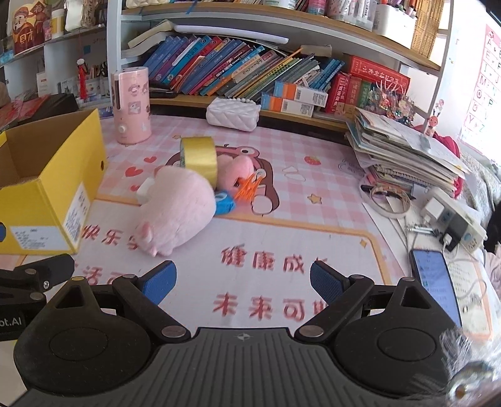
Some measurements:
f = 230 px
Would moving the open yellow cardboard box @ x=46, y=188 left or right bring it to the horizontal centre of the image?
right

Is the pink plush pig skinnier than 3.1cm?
no

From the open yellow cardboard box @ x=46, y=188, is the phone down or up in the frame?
down

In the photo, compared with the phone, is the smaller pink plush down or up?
up

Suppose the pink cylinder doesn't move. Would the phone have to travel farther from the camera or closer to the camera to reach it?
farther

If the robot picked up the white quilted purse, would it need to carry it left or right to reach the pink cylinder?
left

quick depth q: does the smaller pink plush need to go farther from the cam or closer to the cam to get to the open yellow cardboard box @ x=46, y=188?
closer

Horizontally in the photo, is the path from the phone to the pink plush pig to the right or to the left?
left

